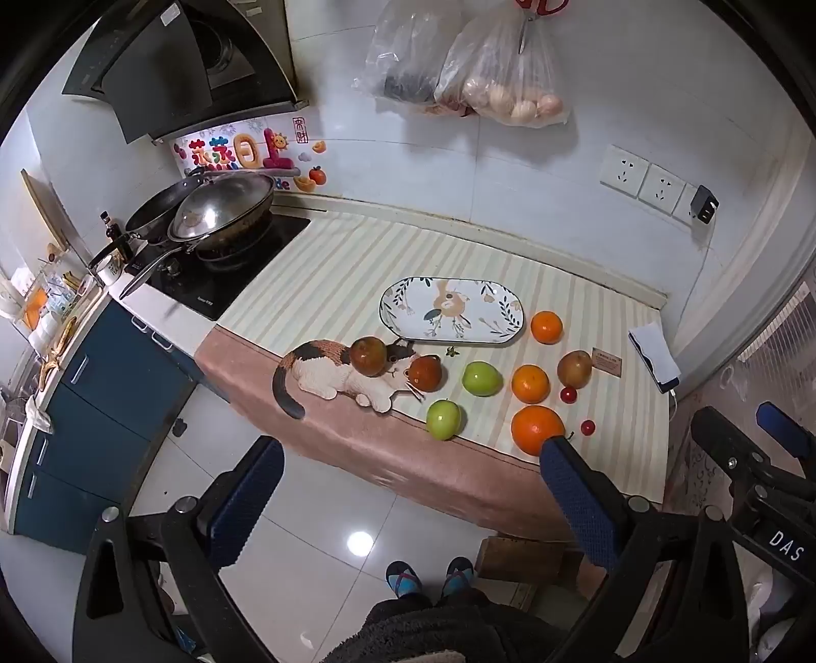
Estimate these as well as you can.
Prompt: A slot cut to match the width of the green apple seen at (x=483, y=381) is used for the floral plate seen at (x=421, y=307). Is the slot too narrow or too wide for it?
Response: too narrow

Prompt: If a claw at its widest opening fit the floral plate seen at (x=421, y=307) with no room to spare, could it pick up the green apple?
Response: yes

